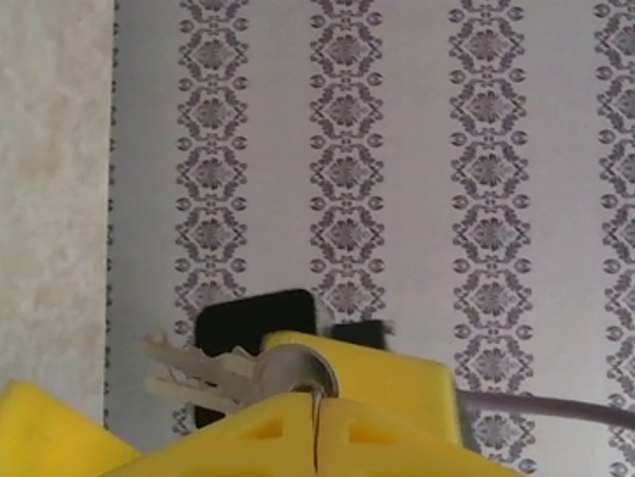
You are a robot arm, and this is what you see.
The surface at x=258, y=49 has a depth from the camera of 67.2 centimetres.
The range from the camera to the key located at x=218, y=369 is 21.0 centimetres.
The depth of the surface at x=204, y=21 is 67.7 centimetres.
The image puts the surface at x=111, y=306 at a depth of 67.8 centimetres.
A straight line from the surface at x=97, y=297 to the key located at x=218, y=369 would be 40.6 centimetres long.
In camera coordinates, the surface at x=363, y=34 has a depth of 66.1 centimetres.
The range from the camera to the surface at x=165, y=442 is 67.0 centimetres.
